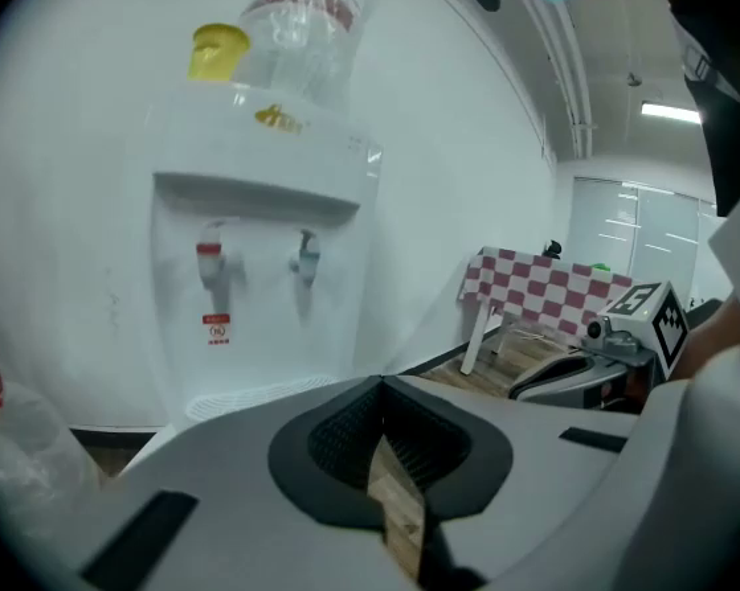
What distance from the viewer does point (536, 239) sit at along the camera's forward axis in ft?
6.037

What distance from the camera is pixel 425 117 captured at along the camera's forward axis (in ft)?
1.857

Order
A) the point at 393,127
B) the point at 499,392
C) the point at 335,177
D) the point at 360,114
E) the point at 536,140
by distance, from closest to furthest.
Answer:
the point at 335,177 → the point at 360,114 → the point at 393,127 → the point at 499,392 → the point at 536,140

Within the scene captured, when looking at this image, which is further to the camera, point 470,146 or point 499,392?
point 499,392

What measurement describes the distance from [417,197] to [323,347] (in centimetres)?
61.4

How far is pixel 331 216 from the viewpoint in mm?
253

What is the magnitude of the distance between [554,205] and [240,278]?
12.429ft

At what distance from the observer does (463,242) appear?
3.022 feet

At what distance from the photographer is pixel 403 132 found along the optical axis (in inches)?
21.40

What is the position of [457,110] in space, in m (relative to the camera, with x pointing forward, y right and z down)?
(0.635, 0.388, -0.829)

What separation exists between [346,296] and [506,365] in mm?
1417

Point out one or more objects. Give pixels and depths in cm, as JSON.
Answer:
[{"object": "dispenser", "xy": [258, 273], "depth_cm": 23.8}]

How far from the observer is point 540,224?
1805mm

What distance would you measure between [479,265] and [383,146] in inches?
30.37

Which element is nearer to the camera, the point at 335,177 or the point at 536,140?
the point at 335,177

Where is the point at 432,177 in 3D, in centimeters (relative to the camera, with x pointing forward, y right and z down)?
(67.5, 24.0, -45.6)

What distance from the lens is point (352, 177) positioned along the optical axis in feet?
0.757

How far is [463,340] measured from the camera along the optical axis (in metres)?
1.271
